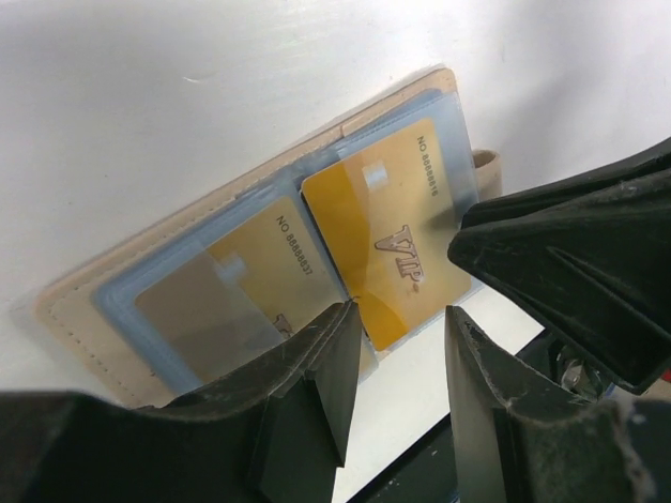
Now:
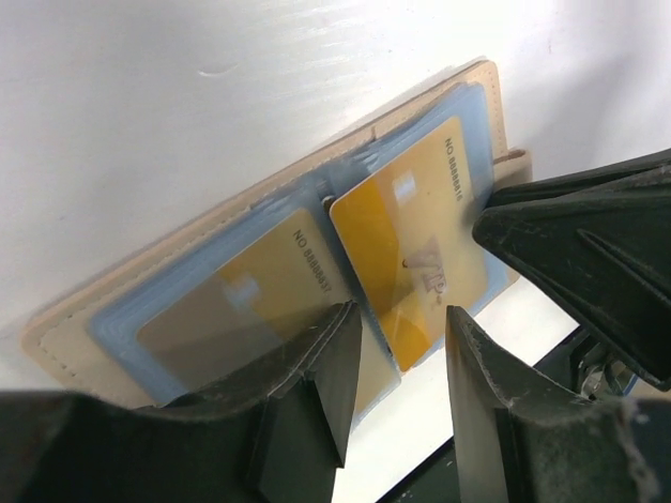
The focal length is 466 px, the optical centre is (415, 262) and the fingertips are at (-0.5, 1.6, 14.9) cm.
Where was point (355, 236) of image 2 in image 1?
[328, 218]
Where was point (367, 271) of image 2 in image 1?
[341, 252]
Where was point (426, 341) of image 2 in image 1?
[403, 326]
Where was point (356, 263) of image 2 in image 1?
[331, 244]
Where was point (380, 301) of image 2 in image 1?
[354, 282]
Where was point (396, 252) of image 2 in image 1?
[367, 234]
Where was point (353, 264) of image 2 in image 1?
[328, 245]
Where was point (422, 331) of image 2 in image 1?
[398, 315]
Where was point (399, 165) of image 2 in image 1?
[370, 154]
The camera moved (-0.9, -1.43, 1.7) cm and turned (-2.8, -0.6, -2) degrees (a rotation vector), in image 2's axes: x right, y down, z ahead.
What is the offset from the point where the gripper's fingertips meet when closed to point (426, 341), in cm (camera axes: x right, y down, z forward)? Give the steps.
Match in image 1: (403, 326)
Lens distortion: small
Corrected for the turn = (403, 326) rotated by (2.8, 0.6, 2) degrees = (406, 303)
Parallax in y = 303 − 341 = -38 px
Pixels from centre = 303 − 262 = 41 px
Depth = (focal length × move down − pixels from centre × move ahead) ÷ parallax = (466 × (-1.43) − 41 × 1.7) ÷ (-38) = (-666.38 − 69.7) ÷ (-38) = -736.08 ÷ (-38) = 19.4 cm
Right of the camera = (x − centre x) × depth ÷ focal length = (426 − 415) × 19.4 ÷ 466 = 0.5 cm
Down from the camera = (y − centre y) × depth ÷ focal length = (341 − 262) × 19.4 ÷ 466 = 3.3 cm
From the fingertips = (right, down, depth) − fingertips = (0.5, 3.3, 19.4) − (-0.5, 1.6, 14.9) = (1.0, 1.7, 4.5) cm
Is that point where the fingertips would close? no
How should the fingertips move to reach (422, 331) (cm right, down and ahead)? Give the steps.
Match in image 1: (398, 315)
Lens distortion: small
Corrected for the turn = (398, 315) rotated by (2.8, 0.6, 2) degrees = (402, 291)
Parallax in y = 291 − 331 = -40 px
Pixels from centre = 291 − 262 = 29 px
Depth = (focal length × move down − pixels from centre × move ahead) ÷ parallax = (466 × (-1.43) − 29 × 1.7) ÷ (-40) = (-666.38 − 49.3) ÷ (-40) = -715.68 ÷ (-40) = 17.9 cm
Right of the camera = (x − centre x) × depth ÷ focal length = (422 − 415) × 17.9 ÷ 466 = 0.3 cm
Down from the camera = (y − centre y) × depth ÷ focal length = (331 − 262) × 17.9 ÷ 466 = 2.7 cm
From the fingertips = (right, down, depth) − fingertips = (0.3, 2.7, 17.9) − (-0.5, 1.6, 14.9) = (0.8, 1.1, 3.0) cm
Is that point where the fingertips would close? no
